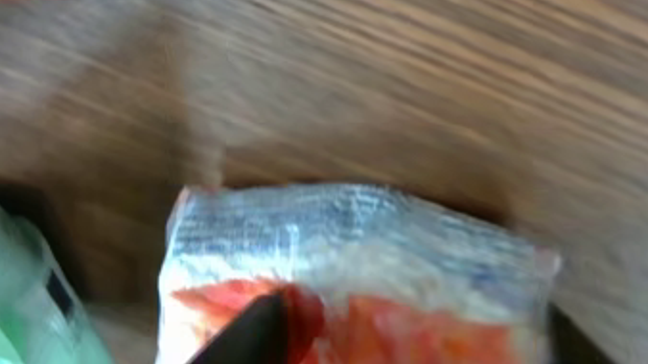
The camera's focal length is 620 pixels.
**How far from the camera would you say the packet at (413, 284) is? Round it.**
9 centimetres

